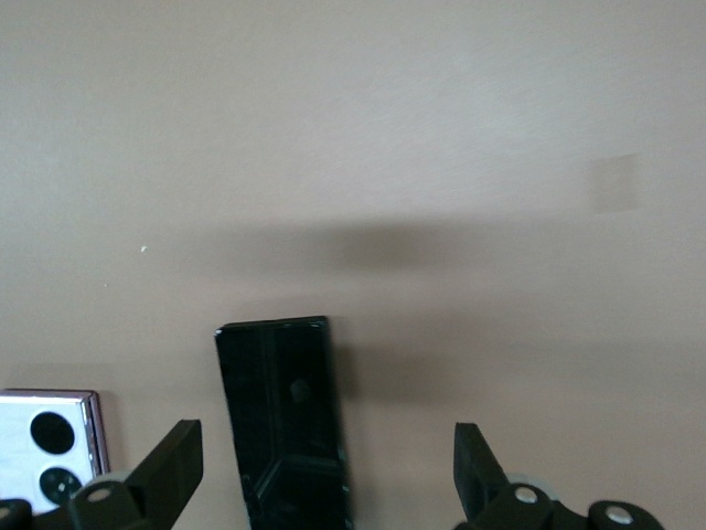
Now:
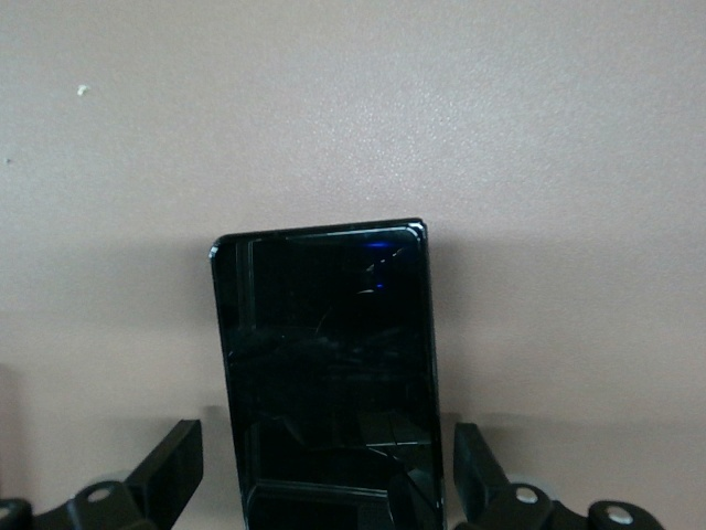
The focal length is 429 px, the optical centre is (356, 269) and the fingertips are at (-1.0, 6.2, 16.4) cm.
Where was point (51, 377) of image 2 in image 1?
[134, 397]
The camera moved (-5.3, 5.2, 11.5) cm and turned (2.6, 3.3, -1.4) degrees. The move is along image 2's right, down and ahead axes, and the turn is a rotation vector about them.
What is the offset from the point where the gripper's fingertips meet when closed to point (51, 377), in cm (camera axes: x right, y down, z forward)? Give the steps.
Same point in image 1: (134, 397)
Lens distortion: small
With the camera's turn undone = (134, 397) rotated by (-2.6, -3.3, 1.4) degrees = (95, 417)
Disparity in x = 95 - 51 = 44 px
Pixels from centre = 95 - 356 = -261 px
Depth = (focal length * move right - pixels from centre * move ahead) / disparity = (429 * (-5.3) - (-261) * 11.5) / 44 = (-2273.7 - (-3001.5)) / 44 = 727.8 / 44 = 16.5 cm
Right of the camera: about -11.9 cm
Down from the camera: about 4.2 cm
Offset = (right, down, depth) - fingertips = (-11.9, 4.2, 16.5) - (-1.0, 6.2, 16.4) = (-10.9, -2.0, 0.1) cm
Would the fingertips close on that exact spot? no
